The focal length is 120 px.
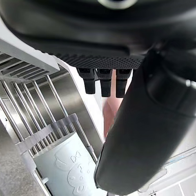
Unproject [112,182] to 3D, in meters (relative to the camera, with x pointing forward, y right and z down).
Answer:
(0.073, 0.009, 0.053)

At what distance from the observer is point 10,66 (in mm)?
185

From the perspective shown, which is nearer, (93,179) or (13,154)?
(13,154)

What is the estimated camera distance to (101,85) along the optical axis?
160mm

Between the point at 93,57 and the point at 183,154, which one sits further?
the point at 183,154

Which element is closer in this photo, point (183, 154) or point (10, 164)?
point (10, 164)

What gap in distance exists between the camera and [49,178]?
6.93 inches

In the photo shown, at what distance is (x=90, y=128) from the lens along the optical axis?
432mm

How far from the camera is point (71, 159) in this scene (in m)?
0.197

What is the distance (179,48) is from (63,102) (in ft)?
1.349

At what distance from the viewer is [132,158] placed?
0.191 feet

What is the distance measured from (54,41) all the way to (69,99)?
38.9 centimetres

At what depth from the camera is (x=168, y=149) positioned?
0.051 metres

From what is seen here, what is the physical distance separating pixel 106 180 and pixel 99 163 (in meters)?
0.011

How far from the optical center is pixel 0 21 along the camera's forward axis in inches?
5.82

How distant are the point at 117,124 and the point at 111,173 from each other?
3.3 centimetres

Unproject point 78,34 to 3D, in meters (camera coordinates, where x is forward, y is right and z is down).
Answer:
(0.045, -0.007, -0.022)
